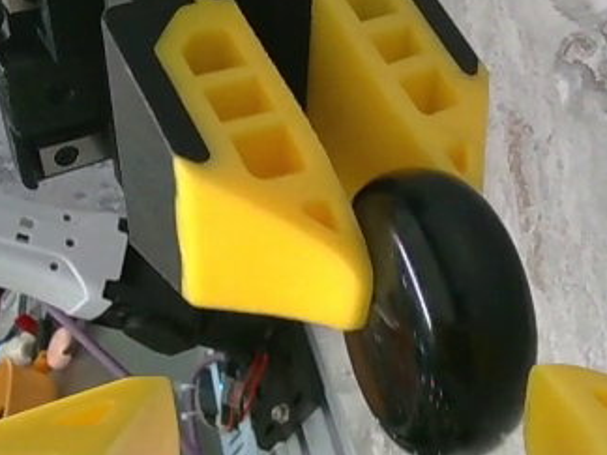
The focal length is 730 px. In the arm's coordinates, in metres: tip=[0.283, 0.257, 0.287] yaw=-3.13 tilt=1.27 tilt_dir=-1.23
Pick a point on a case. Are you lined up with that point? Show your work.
Case: at (448, 313)
Spot straight below the gripper: (432, 428)
Offset right in the image ≈ 0.011 m
Offset up in the image ≈ 0.011 m
Image right, in the arm's axes = (cos(yaw), sin(yaw)) = (cos(-3.13), sin(-3.13)) = (-1.000, -0.012)
Image up, in the arm's axes = (-sin(yaw), cos(yaw)) = (0.012, -1.000)
Move = offset right × image right + offset up × image up = 0.011 × (-1.000, -0.012) + 0.011 × (0.012, -1.000) = (-0.011, -0.011) m
Target = tip + move = (0.283, 0.257) + (-0.011, -0.011) = (0.272, 0.246) m
Length of the move = √((-0.011)² + (-0.011)²) = 0.016 m
Lined up (within 0.02 m)? 0.016 < 0.02, so yes
